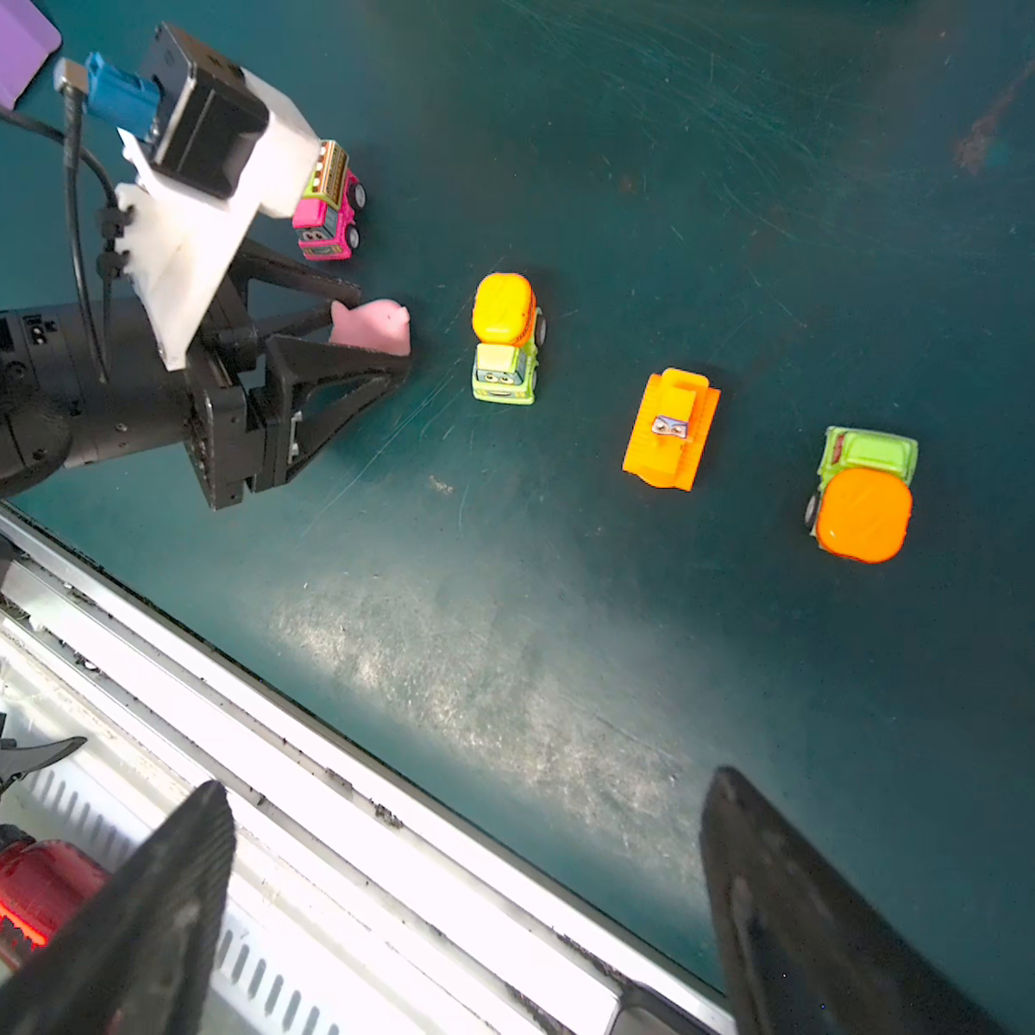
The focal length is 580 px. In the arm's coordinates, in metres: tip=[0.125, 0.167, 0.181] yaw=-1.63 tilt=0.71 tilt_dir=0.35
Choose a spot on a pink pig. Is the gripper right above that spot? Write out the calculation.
Pink pig: pixel (371, 325)
Where the gripper would land: (575, 664)
Error right in the image: about -0.090 m
Error up in the image: about 0.150 m
Image right, in the arm's axes = (cos(yaw), sin(yaw)) = (cos(-1.63), sin(-1.63)) = (-0.059, -0.998)
Image up, in the arm's axes = (-sin(yaw), cos(yaw)) = (0.998, -0.059)
Move = error right * image right + error up * image up = -0.090 * (-0.059, -0.998) + 0.150 * (0.998, -0.059) = (0.155, 0.081) m
New position = tip + move = (0.125, 0.167) + (0.155, 0.081) = (0.280, 0.248) m
Distance to move = sqrt(0.155^2 + 0.081^2) = 0.175 m
Lined up (within 0.02 m)? 0.175 >= 0.02, so no
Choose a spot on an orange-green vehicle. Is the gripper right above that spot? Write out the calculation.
Orange-green vehicle: pixel (509, 321)
Where the gripper would land: (575, 664)
Error right in the image: about -0.018 m
Error up in the image: about 0.137 m
Image right, in the arm's axes = (cos(yaw), sin(yaw)) = (cos(-1.63), sin(-1.63)) = (-0.059, -0.998)
Image up, in the arm's axes = (-sin(yaw), cos(yaw)) = (0.998, -0.059)
Move = error right * image right + error up * image up = -0.018 * (-0.059, -0.998) + 0.137 * (0.998, -0.059) = (0.138, 0.010) m
New position = tip + move = (0.125, 0.167) + (0.138, 0.010) = (0.263, 0.177) m
Distance to move = sqrt(0.138^2 + 0.010^2) = 0.138 m
Lined up (within 0.02 m)? 0.138 >= 0.02, so no
